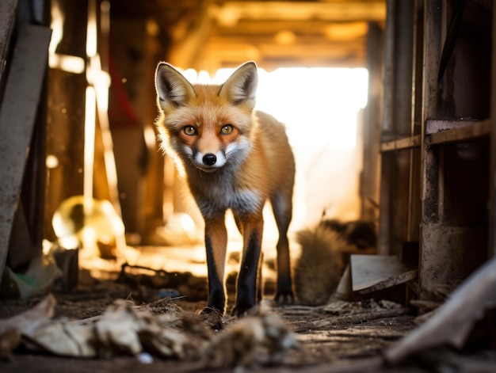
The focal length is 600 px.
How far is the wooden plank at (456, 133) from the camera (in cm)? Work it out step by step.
Opposite edges: (430, 141), (491, 126)
Real size ≈ 25.7 cm
Apparent size = √((491 − 430)² + (141 − 126)²) = 63 px
Depth = focal length × real size ÷ apparent size = 600 × 25.7 ÷ 63 = 244.8 cm
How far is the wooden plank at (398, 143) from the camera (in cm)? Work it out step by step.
Opposite edges: (380, 148), (420, 140)
Real size ≈ 25.0 cm
Apparent size = √((420 − 380)² + (148 − 140)²) = 41 px
Depth = focal length × real size ÷ apparent size = 600 × 25.0 ÷ 41 = 365.9 cm
